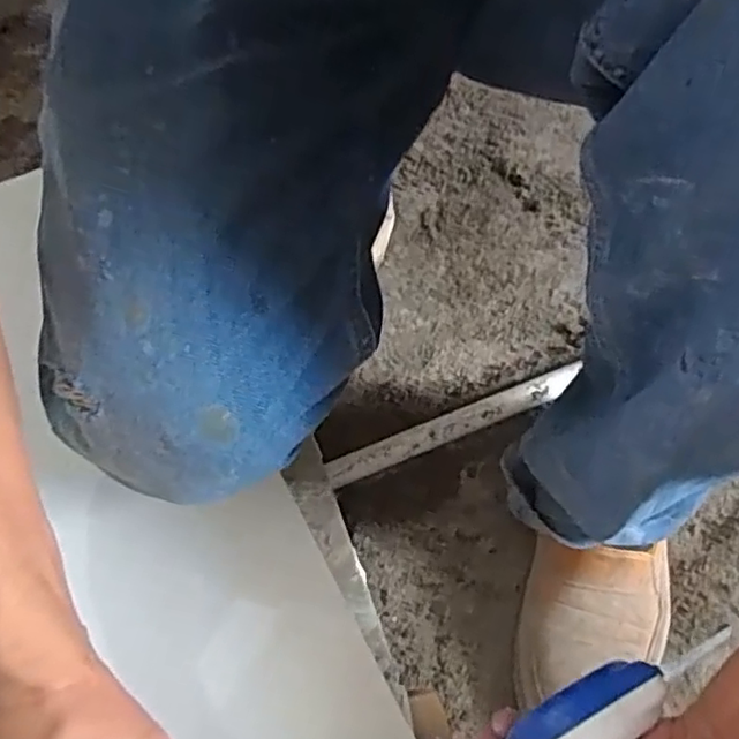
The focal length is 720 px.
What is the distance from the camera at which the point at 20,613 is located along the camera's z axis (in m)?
0.243

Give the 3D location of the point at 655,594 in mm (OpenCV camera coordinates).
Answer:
(187, 147, 449)

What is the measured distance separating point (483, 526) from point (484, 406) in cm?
9.1

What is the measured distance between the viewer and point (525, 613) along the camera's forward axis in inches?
18.06

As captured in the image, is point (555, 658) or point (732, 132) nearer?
point (732, 132)

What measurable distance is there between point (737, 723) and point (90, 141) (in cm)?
32.6

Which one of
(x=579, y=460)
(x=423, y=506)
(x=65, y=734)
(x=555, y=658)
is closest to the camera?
(x=65, y=734)

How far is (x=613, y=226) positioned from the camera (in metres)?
0.260

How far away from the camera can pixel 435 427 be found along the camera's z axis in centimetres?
53.6

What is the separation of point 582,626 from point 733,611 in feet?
0.418

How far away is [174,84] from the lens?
0.289 metres

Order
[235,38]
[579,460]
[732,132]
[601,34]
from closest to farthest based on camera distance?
[732,132], [601,34], [235,38], [579,460]

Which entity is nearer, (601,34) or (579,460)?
(601,34)

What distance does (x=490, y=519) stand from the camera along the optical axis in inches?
20.63

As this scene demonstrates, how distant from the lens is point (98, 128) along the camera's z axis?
0.956 ft

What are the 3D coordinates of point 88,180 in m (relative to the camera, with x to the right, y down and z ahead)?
(-0.109, -0.072, 0.292)

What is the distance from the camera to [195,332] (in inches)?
11.05

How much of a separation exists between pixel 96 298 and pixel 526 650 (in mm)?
334

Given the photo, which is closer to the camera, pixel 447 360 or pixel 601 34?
pixel 601 34

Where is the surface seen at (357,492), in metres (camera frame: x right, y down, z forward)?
(-0.008, 0.093, 0.528)

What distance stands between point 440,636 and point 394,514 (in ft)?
0.313

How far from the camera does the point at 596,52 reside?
21.2cm

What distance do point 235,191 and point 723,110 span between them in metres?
0.173
